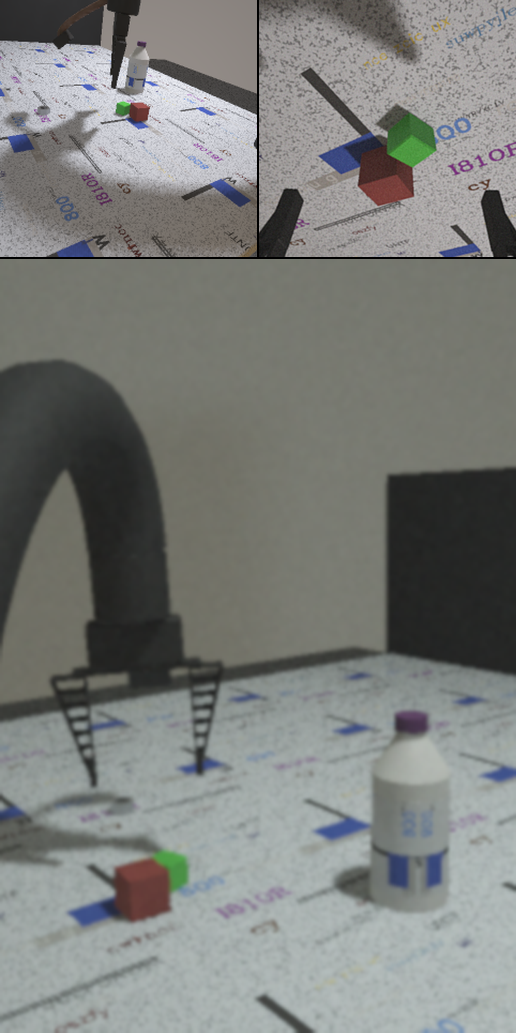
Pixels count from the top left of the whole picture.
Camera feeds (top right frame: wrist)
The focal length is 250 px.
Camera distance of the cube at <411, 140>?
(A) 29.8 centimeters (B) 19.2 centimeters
B
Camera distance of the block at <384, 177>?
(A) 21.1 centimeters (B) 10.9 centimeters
A
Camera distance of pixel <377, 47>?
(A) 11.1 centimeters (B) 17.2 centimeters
B
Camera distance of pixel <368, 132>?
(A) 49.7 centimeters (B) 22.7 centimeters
B
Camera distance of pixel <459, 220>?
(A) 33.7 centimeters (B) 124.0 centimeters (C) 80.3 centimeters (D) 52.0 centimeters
A
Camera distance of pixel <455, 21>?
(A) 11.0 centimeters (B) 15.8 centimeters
B
